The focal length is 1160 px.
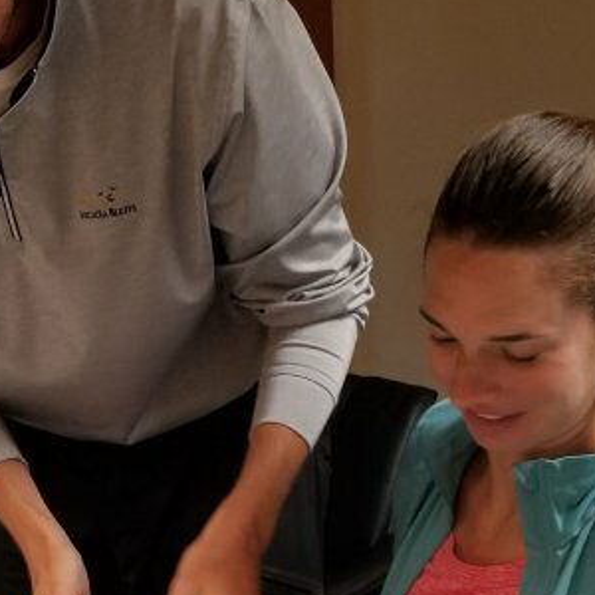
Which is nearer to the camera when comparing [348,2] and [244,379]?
[244,379]

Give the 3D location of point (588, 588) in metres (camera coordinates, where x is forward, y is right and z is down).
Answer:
(1.06, 0.26, 0.26)

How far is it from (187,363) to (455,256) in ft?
1.48

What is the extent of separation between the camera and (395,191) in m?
2.83

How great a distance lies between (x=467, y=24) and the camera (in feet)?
8.48

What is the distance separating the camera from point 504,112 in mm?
2572

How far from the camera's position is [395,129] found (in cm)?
279

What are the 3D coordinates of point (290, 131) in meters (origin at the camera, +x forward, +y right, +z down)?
(1.23, -0.01, -0.17)

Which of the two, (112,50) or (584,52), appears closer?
(112,50)

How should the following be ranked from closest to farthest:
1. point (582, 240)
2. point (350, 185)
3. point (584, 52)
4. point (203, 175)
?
point (582, 240) < point (203, 175) < point (584, 52) < point (350, 185)

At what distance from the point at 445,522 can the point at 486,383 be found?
233 mm

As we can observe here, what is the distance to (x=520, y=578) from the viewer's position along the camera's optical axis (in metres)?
1.12

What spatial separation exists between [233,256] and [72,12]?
0.32 m

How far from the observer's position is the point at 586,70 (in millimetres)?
2413

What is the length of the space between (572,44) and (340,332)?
1.35 m

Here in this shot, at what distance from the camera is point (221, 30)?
116 centimetres

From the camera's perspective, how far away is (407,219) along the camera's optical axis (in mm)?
2831

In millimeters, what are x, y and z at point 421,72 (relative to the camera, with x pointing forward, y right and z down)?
(2704, 284, -519)

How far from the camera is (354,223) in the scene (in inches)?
116

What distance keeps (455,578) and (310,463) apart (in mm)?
393

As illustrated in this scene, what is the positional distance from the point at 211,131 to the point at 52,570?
18.7 inches

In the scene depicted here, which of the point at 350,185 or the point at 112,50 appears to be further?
the point at 350,185

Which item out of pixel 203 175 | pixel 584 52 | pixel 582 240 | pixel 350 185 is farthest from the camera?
pixel 350 185
